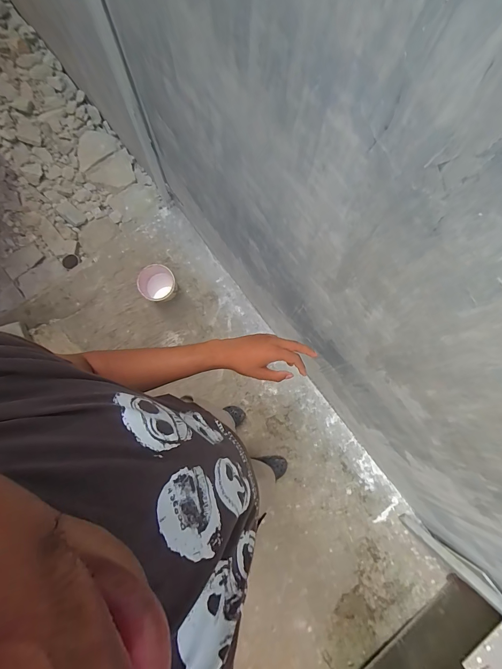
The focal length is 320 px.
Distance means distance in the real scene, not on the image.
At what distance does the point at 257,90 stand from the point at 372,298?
42.8 cm

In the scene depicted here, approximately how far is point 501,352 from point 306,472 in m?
1.219

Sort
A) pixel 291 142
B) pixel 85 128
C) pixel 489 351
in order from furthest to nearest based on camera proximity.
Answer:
pixel 85 128 > pixel 291 142 > pixel 489 351

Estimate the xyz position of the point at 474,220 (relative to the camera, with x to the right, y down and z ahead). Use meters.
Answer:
(0.258, -0.132, 0.371)

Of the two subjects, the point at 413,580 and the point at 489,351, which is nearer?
the point at 489,351

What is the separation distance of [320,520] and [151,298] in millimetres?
1269

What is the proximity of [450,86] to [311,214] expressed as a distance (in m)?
0.343

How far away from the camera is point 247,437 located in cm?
151.1

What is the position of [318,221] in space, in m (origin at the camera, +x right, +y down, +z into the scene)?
(0.132, -0.223, 0.633)

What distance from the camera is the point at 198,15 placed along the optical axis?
0.601m

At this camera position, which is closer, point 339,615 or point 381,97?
point 381,97

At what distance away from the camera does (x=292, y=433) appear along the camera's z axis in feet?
4.987

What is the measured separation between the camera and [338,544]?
1.443 meters

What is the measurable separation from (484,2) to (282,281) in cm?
80.2

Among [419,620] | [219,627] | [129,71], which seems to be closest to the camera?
[219,627]

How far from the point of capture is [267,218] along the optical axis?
82.4 cm

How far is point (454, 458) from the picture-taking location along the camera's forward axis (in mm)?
790

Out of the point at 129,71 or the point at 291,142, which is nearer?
the point at 291,142

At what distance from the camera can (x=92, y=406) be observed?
278 millimetres

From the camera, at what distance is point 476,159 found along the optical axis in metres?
0.328

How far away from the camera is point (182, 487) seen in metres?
0.313

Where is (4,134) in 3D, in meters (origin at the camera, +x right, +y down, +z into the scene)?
(-1.242, -1.008, 1.615)

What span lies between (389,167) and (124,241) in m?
1.414
